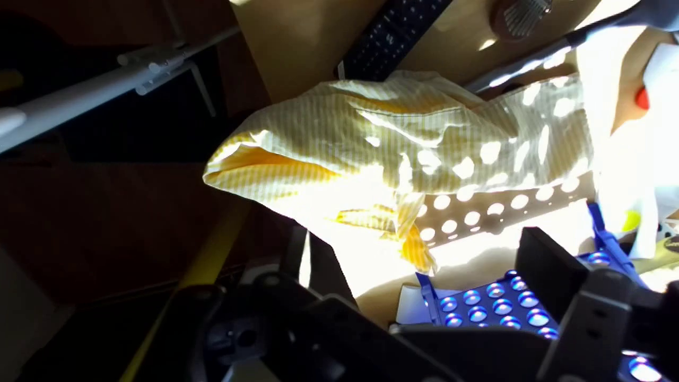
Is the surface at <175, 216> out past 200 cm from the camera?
no
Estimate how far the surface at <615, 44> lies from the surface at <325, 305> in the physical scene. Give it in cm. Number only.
51.0
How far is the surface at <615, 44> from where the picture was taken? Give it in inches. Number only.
17.5
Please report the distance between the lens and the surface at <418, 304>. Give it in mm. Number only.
625
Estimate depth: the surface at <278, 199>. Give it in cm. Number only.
47.7
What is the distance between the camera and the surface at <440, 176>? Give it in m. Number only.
0.480
